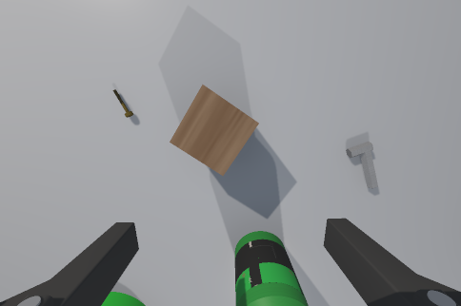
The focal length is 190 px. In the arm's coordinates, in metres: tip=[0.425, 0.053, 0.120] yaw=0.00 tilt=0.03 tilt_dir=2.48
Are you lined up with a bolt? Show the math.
Bolt: at (120, 100)
Spot straight below the gripper: (231, 172)
Offset right in the picture ≈ -0.099 m
Offset up in the picture ≈ 0.070 m
Picture right, in the arm's axes = (cos(yaw), sin(yaw)) = (cos(0.00), sin(0.00)) = (1.000, 0.000)
Picture up, in the arm's axes = (-sin(yaw), cos(yaw)) = (0.000, 1.000)
Move = offset right × picture right + offset up × picture up = -0.099 × (1.000, 0.000) + 0.070 × (0.000, 1.000) = (-0.099, 0.070) m
Goal = tip + move = (0.425, 0.053) + (-0.099, 0.070) = (0.326, 0.123) m
Distance to move = √((-0.099)² + 0.070²) = 0.121 m
Lined up (within 0.02 m)? 0.121 ≥ 0.02, so no
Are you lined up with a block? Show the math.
Block: at (213, 130)
Spot straight below the gripper: (231, 172)
Offset right in the picture ≈ -0.012 m
Offset up in the picture ≈ 0.043 m
Picture right, in the arm's axes = (cos(yaw), sin(yaw)) = (cos(0.00), sin(0.00)) = (1.000, 0.000)
Picture up, in the arm's axes = (-sin(yaw), cos(yaw)) = (0.000, 1.000)
Move = offset right × picture right + offset up × picture up = -0.012 × (1.000, 0.000) + 0.043 × (0.000, 1.000) = (-0.012, 0.043) m
Goal = tip + move = (0.425, 0.053) + (-0.012, 0.043) = (0.413, 0.096) m
Distance to move = √((-0.012)² + 0.043²) = 0.045 m
Lined up (within 0.02 m)? 0.045 ≥ 0.02, so no
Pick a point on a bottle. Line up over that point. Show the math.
Bottle: at (270, 297)
Spot straight below the gripper: (231, 172)
Offset right in the picture ≈ 0.025 m
Offset up in the picture ≈ -0.068 m
Picture right, in the arm's axes = (cos(yaw), sin(yaw)) = (cos(0.00), sin(0.00)) = (1.000, 0.000)
Picture up, in the arm's axes = (-sin(yaw), cos(yaw)) = (0.000, 1.000)
Move = offset right × picture right + offset up × picture up = 0.025 × (1.000, 0.000) + (-0.068) × (0.000, 1.000) = (0.025, -0.068) m
Goal = tip + move = (0.425, 0.053) + (0.025, -0.068) = (0.450, -0.015) m
Distance to move = √(0.025² + (-0.068)²) = 0.072 m
Lined up to begin with (within 0.02 m)? 0.072 ≥ 0.02, so no
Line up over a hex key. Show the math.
Hex key: at (366, 162)
Spot straight below the gripper: (231, 172)
Offset right in the picture ≈ 0.125 m
Offset up in the picture ≈ 0.010 m
Picture right, in the arm's axes = (cos(yaw), sin(yaw)) = (cos(0.00), sin(0.00)) = (1.000, 0.000)
Picture up, in the arm's axes = (-sin(yaw), cos(yaw)) = (0.000, 1.000)
Move = offset right × picture right + offset up × picture up = 0.125 × (1.000, 0.000) + 0.010 × (0.000, 1.000) = (0.125, 0.010) m
Goal = tip + move = (0.425, 0.053) + (0.125, 0.010) = (0.550, 0.063) m
Distance to move = √(0.125² + 0.010²) = 0.125 m
Lined up to begin with (within 0.02 m)? 0.125 ≥ 0.02, so no
